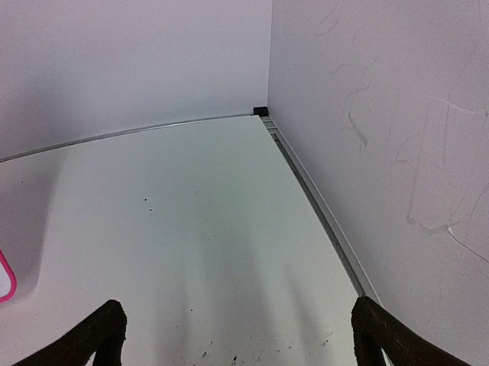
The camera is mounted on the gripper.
- Is the target, the whiteboard @ <186, 223>, left or right of where the fingers are?
- The whiteboard @ <186, 223> lies to the gripper's left.
- How much more must the gripper move forward for its fingers to be level with the whiteboard @ <186, 223>?
- Ignoring sideways offset, the whiteboard @ <186, 223> is ahead of the fingertips along the tool axis by 19 cm.
